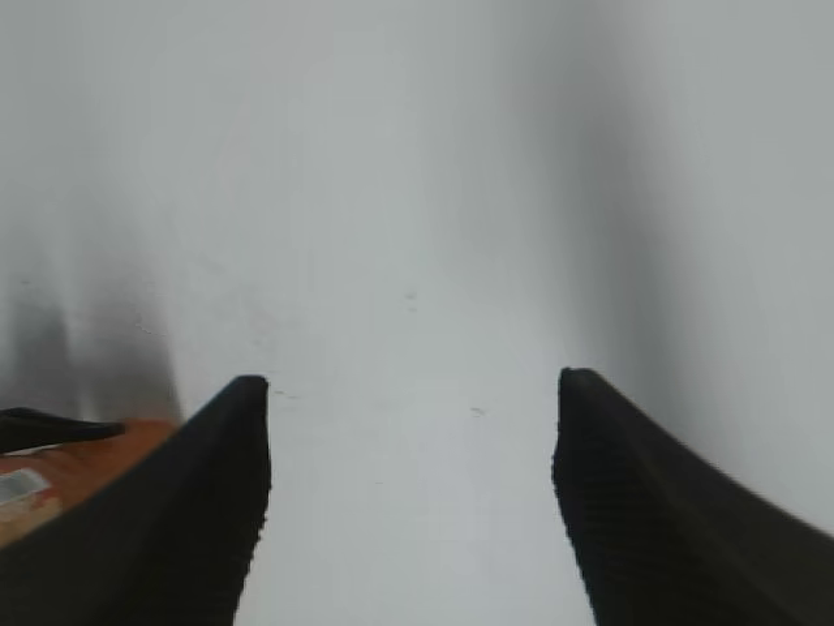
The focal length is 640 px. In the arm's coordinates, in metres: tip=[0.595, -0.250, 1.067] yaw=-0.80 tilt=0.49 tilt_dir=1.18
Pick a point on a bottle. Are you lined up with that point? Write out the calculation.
Bottle: pixel (65, 476)
Spot straight below the gripper: (499, 337)
Offset right in the image ≈ -0.222 m
Offset up in the image ≈ -0.068 m
Image right, in the arm's axes = (cos(yaw), sin(yaw)) = (cos(-0.80), sin(-0.80)) = (0.697, -0.717)
Image up, in the arm's axes = (-sin(yaw), cos(yaw)) = (0.717, 0.697)
Move = offset right · image right + offset up · image up = -0.222 · (0.697, -0.717) + (-0.068) · (0.717, 0.697) = (-0.203, 0.112) m
Goal = tip + move = (0.595, -0.250) + (-0.203, 0.112) = (0.392, -0.138) m
Length of the move = √((-0.203)² + 0.112²) = 0.232 m
Lined up (within 0.02 m)? 0.232 ≥ 0.02, so no
